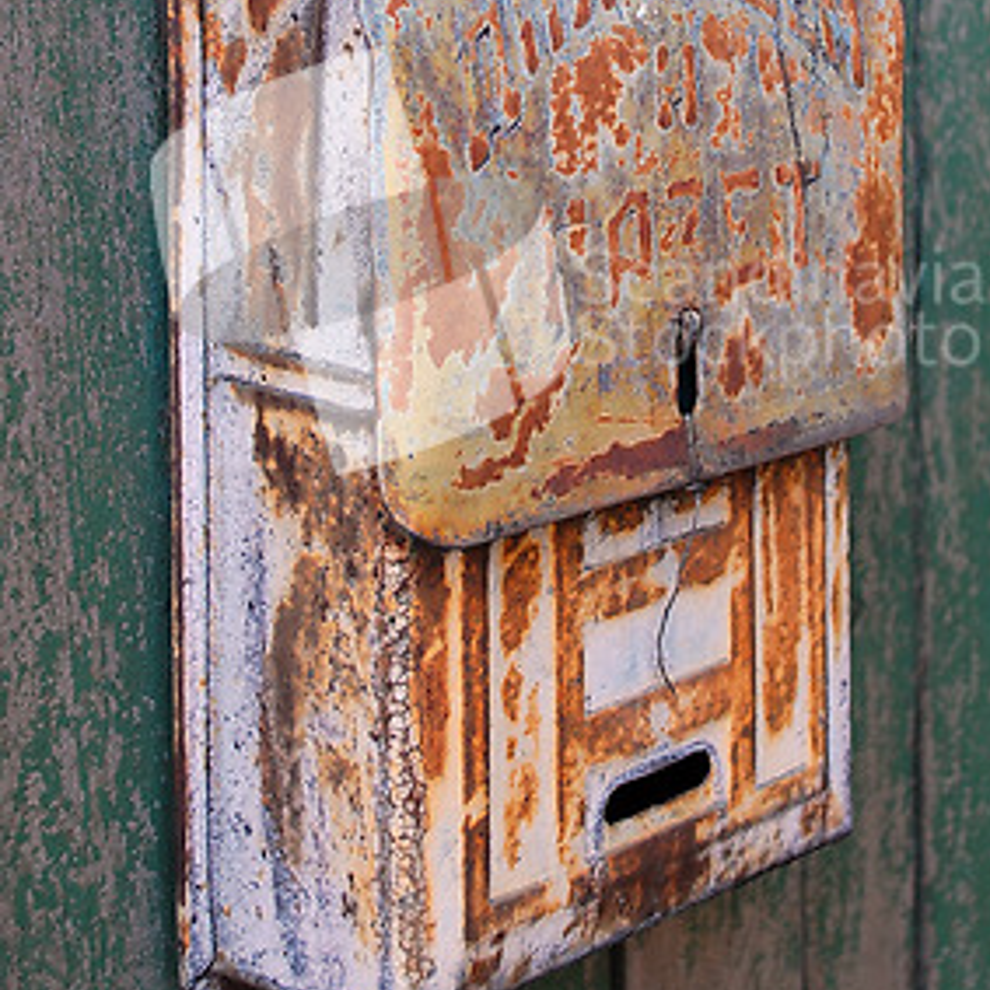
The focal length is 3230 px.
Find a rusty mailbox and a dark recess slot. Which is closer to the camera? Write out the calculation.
Rusty mailbox: pixel (512, 288), depth: about 84.5 cm
Dark recess slot: pixel (659, 785), depth: about 94.9 cm
Depths: 84.5 < 94.9
Closer: rusty mailbox
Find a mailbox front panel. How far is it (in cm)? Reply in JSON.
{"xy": [624, 169], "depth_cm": 86.8}
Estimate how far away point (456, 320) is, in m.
0.834
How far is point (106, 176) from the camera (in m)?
0.880
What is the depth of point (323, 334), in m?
0.844
